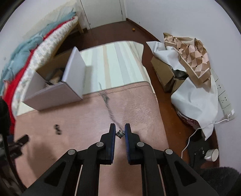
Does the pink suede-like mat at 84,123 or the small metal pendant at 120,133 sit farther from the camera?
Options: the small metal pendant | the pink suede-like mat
the pink suede-like mat
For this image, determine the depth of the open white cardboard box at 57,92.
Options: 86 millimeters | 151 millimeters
151 millimeters
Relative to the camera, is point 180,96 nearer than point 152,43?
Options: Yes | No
Yes
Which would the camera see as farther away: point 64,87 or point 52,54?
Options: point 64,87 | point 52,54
point 52,54
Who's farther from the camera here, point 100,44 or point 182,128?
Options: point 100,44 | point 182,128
point 100,44
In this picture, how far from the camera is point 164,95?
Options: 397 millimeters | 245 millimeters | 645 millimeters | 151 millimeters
645 millimeters
